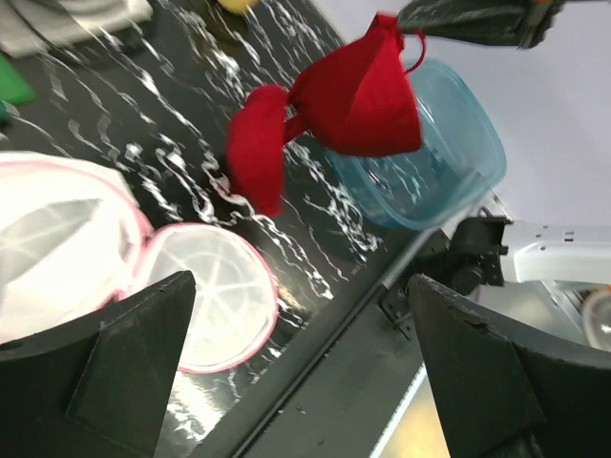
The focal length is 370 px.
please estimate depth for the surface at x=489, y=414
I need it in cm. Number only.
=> 9
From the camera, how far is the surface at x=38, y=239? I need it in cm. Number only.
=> 35
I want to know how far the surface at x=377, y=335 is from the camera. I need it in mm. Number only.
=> 497
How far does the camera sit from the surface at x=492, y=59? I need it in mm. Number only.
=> 632
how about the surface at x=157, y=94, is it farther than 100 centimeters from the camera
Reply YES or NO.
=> NO
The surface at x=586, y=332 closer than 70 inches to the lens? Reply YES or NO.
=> YES
